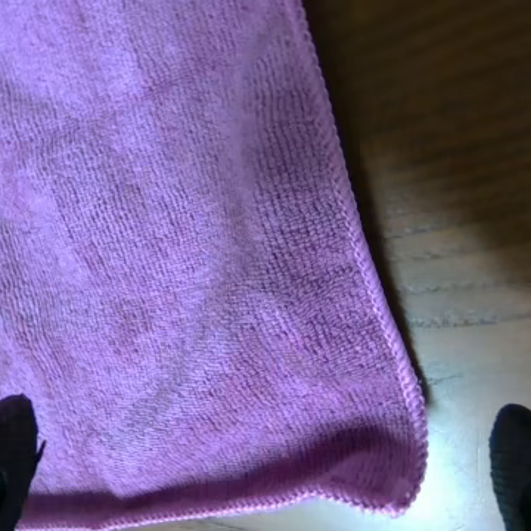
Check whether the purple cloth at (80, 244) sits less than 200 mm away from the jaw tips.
yes

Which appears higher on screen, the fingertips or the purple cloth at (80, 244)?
the purple cloth at (80, 244)

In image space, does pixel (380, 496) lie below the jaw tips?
yes

